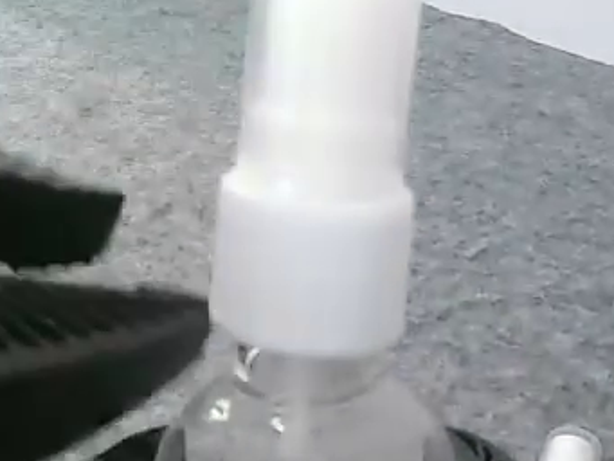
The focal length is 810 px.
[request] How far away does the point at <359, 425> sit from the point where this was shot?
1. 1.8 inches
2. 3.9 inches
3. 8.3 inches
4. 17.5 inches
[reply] 2
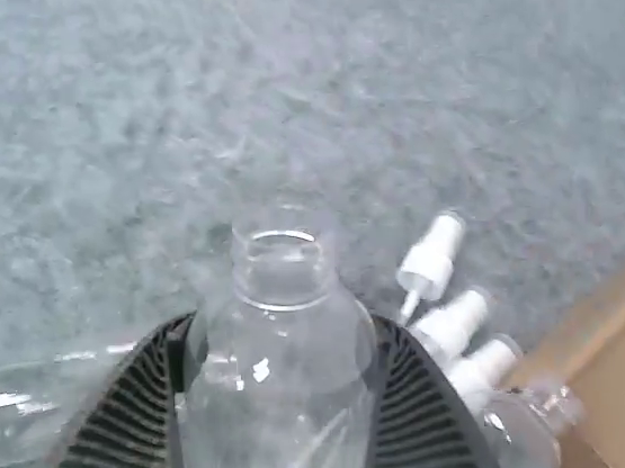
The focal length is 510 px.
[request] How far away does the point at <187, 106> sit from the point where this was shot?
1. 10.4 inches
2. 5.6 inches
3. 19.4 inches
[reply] 1
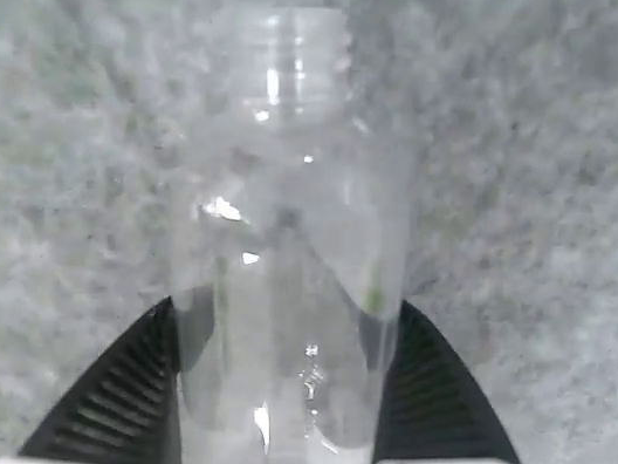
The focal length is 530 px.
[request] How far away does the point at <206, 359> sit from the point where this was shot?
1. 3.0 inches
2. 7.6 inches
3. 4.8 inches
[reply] 3
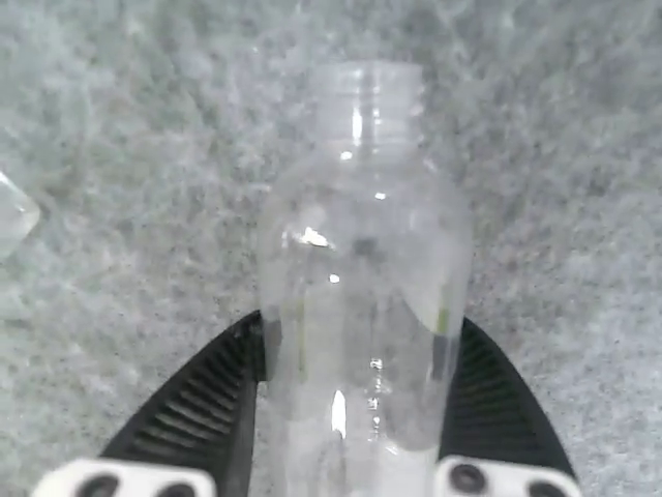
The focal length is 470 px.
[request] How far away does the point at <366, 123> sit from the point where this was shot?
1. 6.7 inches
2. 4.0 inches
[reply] 2
